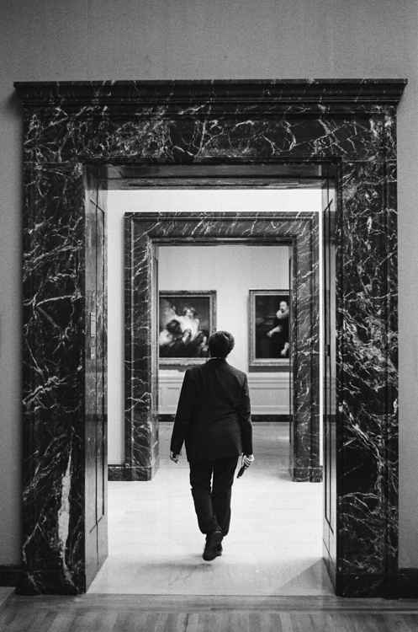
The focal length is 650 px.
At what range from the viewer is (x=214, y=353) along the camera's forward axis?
196 inches

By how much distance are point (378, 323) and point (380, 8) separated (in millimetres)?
2082

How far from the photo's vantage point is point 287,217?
778 centimetres

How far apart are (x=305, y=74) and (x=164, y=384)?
9.10m

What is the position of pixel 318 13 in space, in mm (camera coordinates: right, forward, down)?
(724, 4273, -1997)

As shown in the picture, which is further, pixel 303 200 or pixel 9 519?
pixel 303 200

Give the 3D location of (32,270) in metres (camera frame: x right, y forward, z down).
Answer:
(-1.16, 4.25, -0.30)

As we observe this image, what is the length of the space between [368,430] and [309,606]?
3.83 feet

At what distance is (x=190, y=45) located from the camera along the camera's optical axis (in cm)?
428

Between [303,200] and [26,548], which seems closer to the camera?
[26,548]

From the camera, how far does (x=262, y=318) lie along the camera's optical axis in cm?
1270

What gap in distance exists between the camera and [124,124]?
4262mm

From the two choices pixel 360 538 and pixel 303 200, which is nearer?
pixel 360 538

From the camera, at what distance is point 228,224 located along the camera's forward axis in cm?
782

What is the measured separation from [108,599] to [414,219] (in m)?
3.17

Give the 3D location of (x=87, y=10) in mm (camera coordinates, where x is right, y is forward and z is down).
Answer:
(-814, 4305, -2034)

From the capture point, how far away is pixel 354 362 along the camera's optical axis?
422 centimetres

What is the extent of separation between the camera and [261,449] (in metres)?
9.97

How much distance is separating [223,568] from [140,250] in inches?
164

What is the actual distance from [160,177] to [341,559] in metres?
2.88

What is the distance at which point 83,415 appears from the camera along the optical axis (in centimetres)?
425
